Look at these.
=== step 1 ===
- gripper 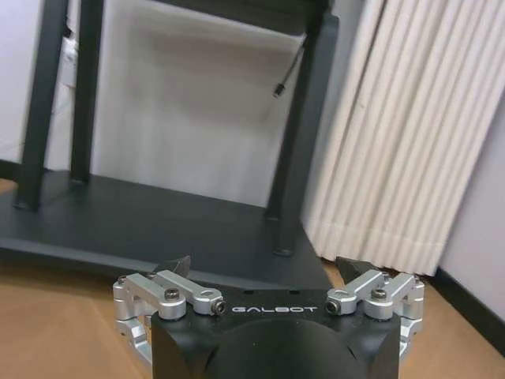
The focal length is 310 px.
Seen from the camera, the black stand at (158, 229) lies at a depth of 25.5 in.
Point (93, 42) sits 28.2 in from the camera.
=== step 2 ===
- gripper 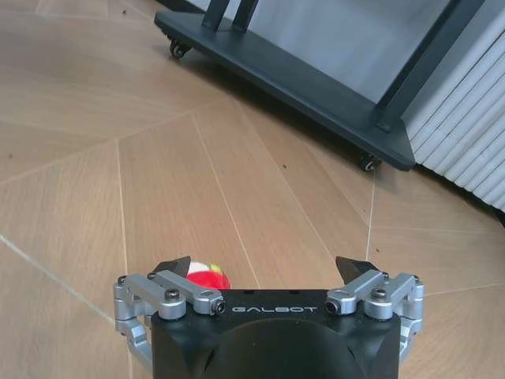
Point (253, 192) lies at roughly 19.2 in from the camera.
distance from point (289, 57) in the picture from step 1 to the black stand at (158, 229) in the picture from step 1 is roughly 22.6 in
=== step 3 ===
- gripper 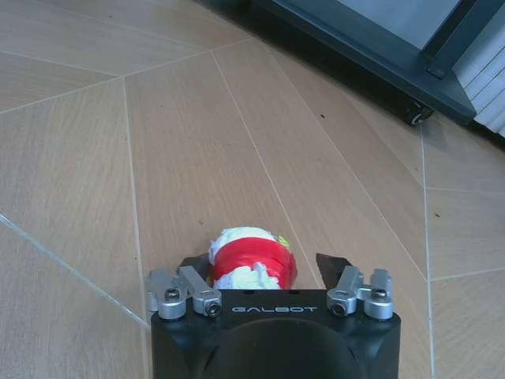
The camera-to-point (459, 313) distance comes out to 12.1 in.
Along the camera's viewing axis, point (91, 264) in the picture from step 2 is 11.2 in out.
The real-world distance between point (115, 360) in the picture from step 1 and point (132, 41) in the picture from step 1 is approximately 30.3 in.
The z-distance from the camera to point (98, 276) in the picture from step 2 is 11.0 in.
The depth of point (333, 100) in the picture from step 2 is 31.3 in.
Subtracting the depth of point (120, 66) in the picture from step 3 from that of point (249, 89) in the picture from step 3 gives 3.8 in.
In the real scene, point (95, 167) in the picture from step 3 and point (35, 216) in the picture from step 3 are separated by 2.4 in, point to point.
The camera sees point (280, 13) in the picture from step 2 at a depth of 41.0 in.
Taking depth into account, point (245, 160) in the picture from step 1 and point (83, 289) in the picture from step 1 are 21.3 in apart.
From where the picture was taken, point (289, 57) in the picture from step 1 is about 33.2 in away.
